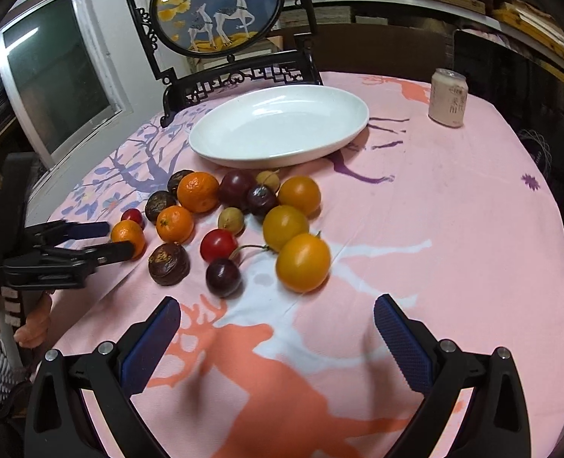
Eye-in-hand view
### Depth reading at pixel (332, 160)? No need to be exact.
26 cm

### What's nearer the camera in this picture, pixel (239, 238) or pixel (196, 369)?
pixel (196, 369)

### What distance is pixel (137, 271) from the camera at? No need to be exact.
20 cm

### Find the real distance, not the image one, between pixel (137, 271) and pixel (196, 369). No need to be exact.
12 cm

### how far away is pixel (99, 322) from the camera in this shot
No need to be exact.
17 cm

